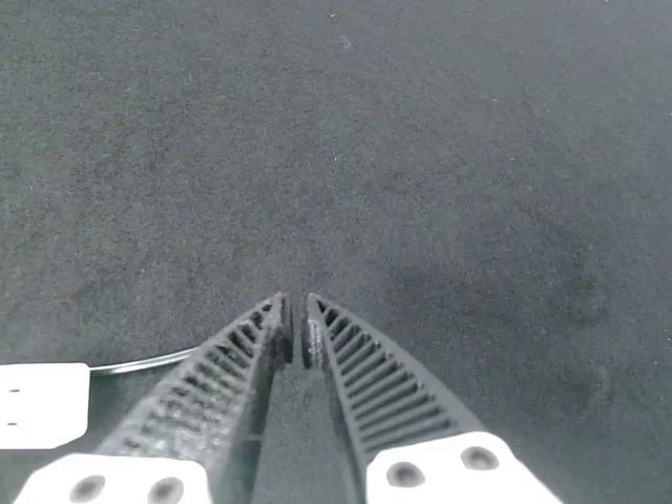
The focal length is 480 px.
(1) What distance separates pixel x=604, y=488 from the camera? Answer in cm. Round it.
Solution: About 19cm.
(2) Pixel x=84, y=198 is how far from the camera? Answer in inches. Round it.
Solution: It's 9in away.
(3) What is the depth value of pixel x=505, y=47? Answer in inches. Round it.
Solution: 11in from the camera.
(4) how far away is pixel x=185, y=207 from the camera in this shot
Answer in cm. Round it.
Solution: 24cm or so.
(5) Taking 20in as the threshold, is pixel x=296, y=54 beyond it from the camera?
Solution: no
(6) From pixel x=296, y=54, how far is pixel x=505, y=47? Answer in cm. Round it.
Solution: roughly 13cm
